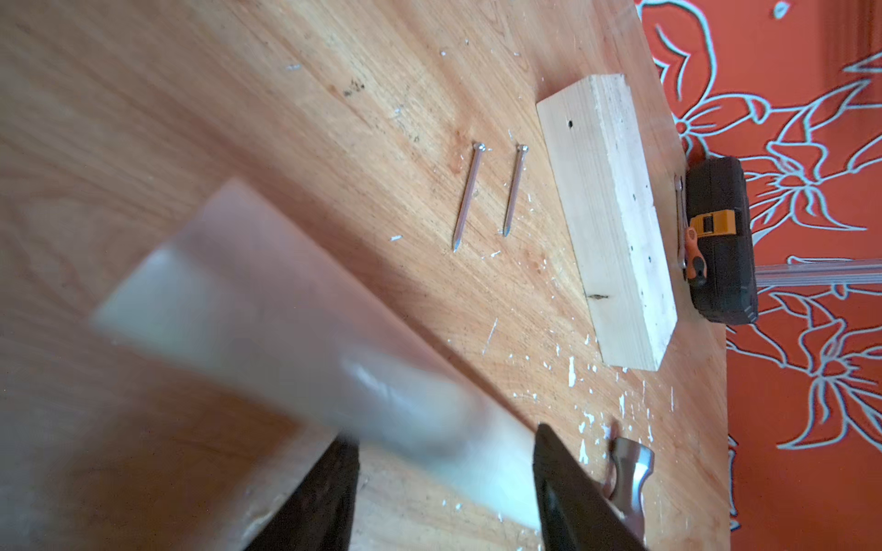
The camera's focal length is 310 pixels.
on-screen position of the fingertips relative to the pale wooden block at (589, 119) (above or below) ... below
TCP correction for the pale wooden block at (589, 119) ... 0.09 meters to the right and 0.08 meters up
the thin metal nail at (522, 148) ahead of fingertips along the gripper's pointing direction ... 0.15 meters
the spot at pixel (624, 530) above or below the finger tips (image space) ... below
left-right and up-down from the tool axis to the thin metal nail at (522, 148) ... 0.05 meters to the right and 0.06 meters up
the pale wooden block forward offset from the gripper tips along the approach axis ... 0.16 meters
